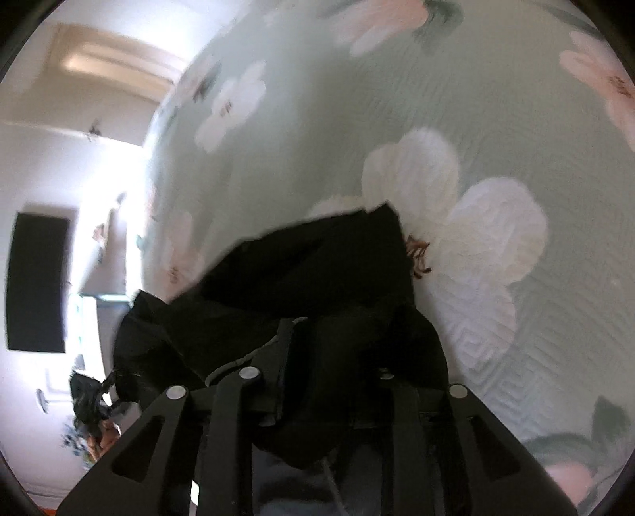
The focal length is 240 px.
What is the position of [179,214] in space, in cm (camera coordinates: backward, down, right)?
(-40.8, -10.0, -25.9)

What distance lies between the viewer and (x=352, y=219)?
0.570ft

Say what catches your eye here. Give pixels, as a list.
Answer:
- dark screen (38, 282)
- bedspread (516, 119)

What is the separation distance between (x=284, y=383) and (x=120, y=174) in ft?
7.96

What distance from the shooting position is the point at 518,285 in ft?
0.39

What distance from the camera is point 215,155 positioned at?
1.159ft

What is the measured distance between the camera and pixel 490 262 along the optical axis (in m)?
0.13

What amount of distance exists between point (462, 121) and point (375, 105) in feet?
0.28

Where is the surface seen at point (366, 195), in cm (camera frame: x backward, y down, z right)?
(-19.0, -5.8, 4.1)

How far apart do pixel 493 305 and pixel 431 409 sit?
0.10m

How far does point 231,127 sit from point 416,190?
32.3 cm

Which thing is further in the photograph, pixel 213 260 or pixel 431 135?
pixel 213 260

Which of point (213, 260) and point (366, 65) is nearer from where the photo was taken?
point (366, 65)

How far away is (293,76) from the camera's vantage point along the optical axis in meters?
0.27

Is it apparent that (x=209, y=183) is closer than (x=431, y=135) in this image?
No

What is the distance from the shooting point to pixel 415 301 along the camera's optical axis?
160mm

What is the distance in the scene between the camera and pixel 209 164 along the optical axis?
0.36 meters

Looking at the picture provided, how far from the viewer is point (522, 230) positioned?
11.8 centimetres
